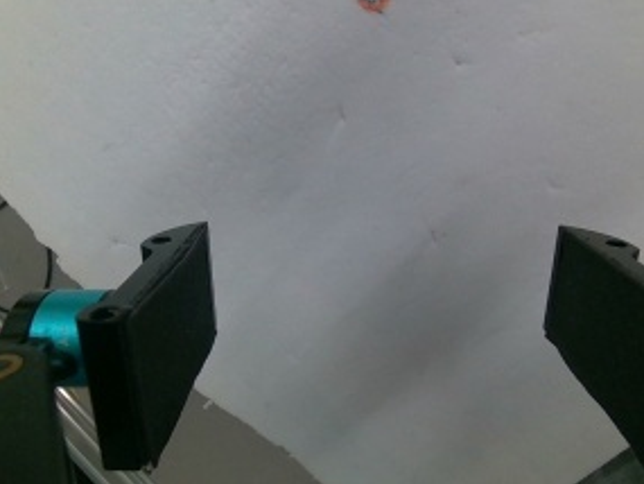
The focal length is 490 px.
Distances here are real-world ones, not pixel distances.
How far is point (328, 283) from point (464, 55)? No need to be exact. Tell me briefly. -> Around 3 in.
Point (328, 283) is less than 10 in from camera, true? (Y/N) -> Y
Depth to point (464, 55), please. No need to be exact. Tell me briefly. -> I'd estimate 5 in.
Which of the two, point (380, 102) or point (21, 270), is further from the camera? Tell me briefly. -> Point (21, 270) is further away.
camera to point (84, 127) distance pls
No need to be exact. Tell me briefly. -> Point (84, 127) sits about 6 in away.
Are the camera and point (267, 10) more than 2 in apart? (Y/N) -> Y
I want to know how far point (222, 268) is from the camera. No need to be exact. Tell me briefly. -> Approximately 6 in.
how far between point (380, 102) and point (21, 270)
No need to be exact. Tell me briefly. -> I'd say 6 in.
